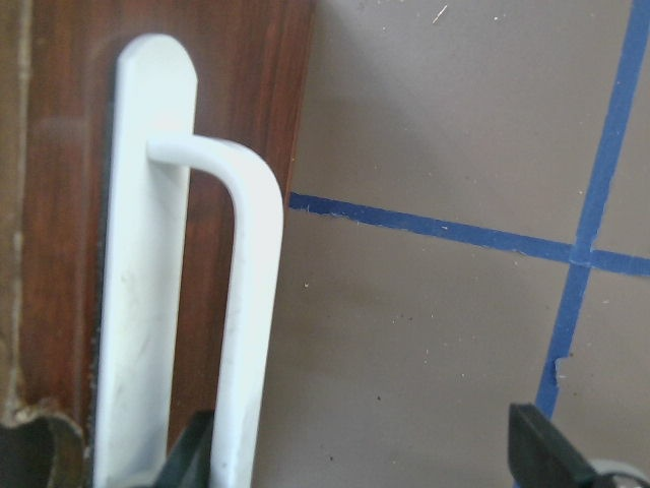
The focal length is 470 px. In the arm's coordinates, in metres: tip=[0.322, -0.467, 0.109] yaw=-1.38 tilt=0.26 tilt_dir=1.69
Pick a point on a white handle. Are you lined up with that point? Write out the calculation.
White handle: pixel (156, 146)
Going straight down, the gripper lands at: (399, 331)
Gap right in the picture: about -0.039 m
Gap up in the picture: about 0.086 m
Picture right, in the arm's axes = (cos(yaw), sin(yaw)) = (cos(-1.38), sin(-1.38)) = (0.190, -0.982)
Picture up, in the arm's axes = (-sin(yaw), cos(yaw)) = (0.982, 0.190)
Move = gap right * picture right + gap up * picture up = -0.039 * (0.190, -0.982) + 0.086 * (0.982, 0.190) = (0.077, 0.055) m
Target = tip + move = (0.322, -0.467) + (0.077, 0.055) = (0.399, -0.412) m
Distance to move = sqrt(0.077^2 + 0.055^2) = 0.095 m
Lined up (within 0.02 m)? 0.095 >= 0.02, so no
